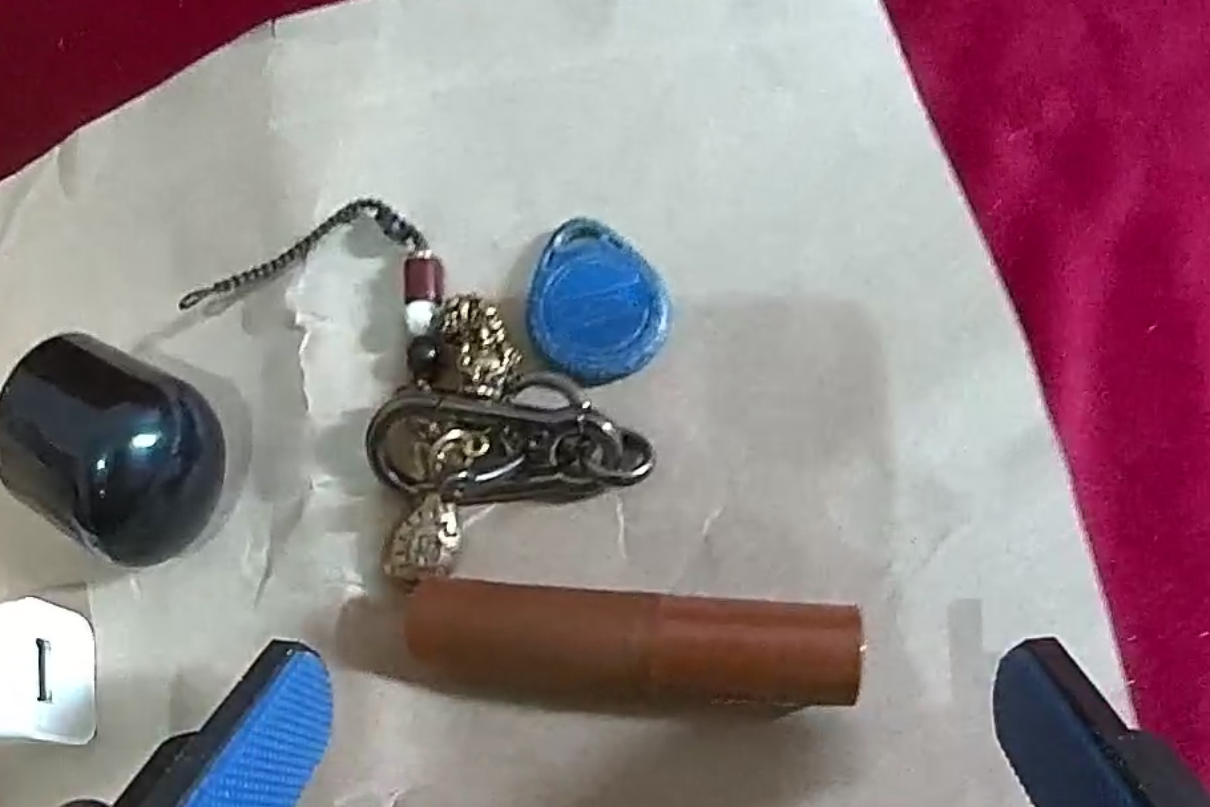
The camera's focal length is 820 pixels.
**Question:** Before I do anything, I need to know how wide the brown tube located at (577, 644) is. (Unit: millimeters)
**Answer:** It measures about 16 mm.

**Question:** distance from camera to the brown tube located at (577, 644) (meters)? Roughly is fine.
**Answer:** I'd estimate 0.12 m.

